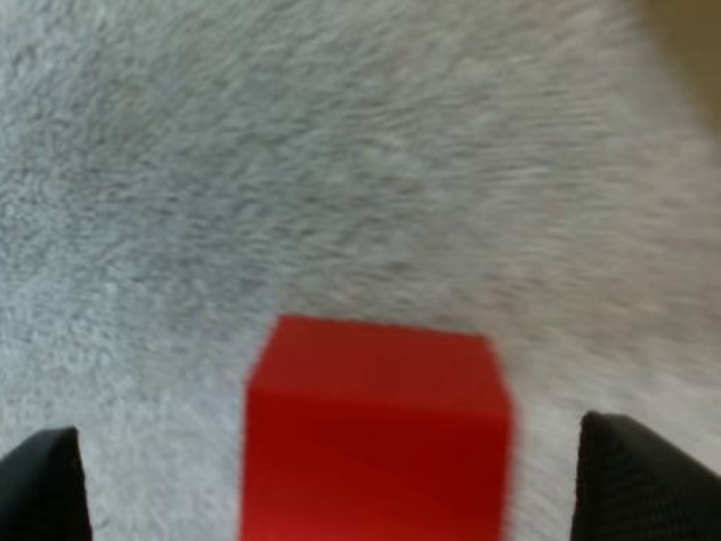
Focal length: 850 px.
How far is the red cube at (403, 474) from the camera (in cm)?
12.2
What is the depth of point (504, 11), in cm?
14.9
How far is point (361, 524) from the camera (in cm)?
12.5
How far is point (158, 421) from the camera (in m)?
0.168
